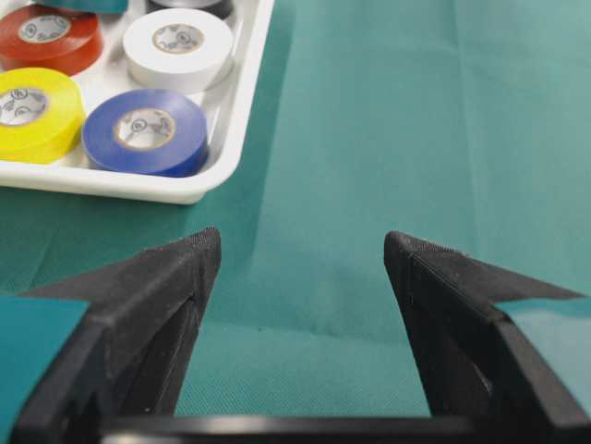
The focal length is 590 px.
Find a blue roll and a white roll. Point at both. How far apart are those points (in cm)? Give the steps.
Blue roll: pixel (144, 131), depth: about 36.6 cm
White roll: pixel (177, 48), depth: about 41.8 cm
Offset across the image: about 6.8 cm
Depth offset = 41.8 - 36.6 = 5.2 cm
Distance = sqrt(offset across the image^2 + depth offset^2) = sqrt(6.8^2 + 5.2^2) = 8.6 cm
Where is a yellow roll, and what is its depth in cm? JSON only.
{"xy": [42, 110], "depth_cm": 37.2}
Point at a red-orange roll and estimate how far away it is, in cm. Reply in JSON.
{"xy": [56, 39], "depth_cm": 41.0}
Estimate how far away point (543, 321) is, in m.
0.093
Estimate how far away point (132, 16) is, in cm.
46.3
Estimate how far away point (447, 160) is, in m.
0.385
